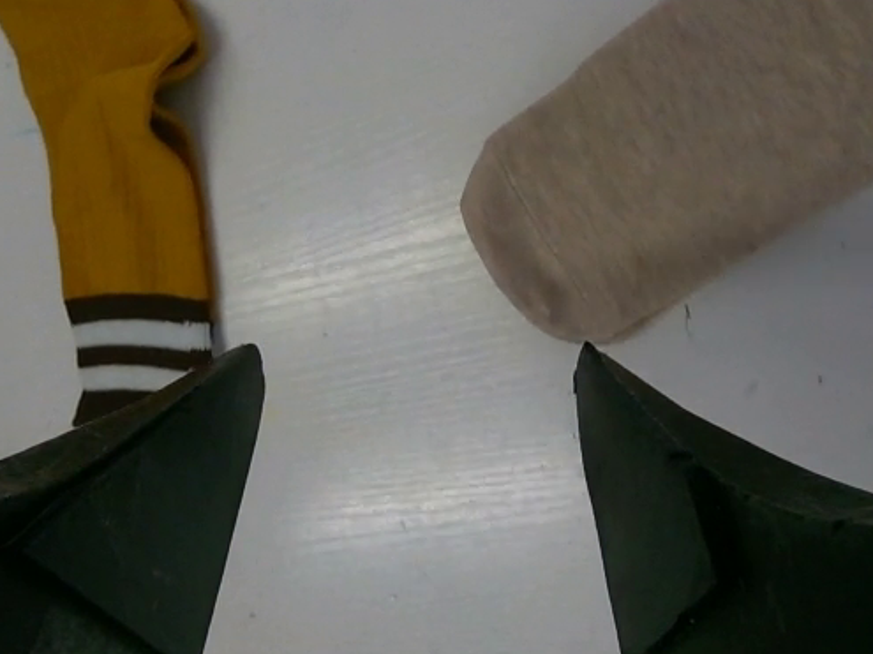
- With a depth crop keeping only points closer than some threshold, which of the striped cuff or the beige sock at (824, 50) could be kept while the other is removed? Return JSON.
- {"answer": "the beige sock"}
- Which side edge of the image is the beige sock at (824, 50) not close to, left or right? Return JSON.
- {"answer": "left"}
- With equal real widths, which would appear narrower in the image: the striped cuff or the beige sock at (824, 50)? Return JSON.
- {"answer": "the striped cuff"}
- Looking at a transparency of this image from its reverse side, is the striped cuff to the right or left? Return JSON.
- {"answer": "right"}
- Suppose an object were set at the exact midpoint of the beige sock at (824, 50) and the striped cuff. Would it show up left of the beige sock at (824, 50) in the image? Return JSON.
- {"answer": "yes"}
